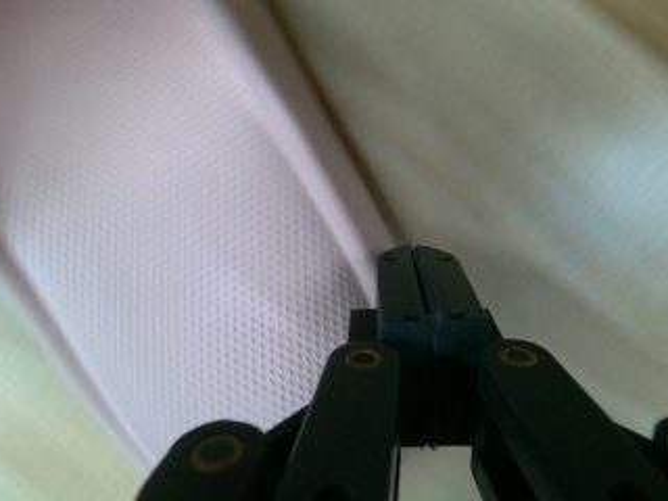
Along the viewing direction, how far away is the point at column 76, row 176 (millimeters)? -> 146 mm.
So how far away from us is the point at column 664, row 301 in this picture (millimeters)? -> 127 mm.
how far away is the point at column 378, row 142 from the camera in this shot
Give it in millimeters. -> 135 mm.
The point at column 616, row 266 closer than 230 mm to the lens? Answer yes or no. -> Yes.
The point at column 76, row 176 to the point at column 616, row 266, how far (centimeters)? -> 16.6 cm.
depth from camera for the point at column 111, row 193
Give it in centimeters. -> 14.4 cm.
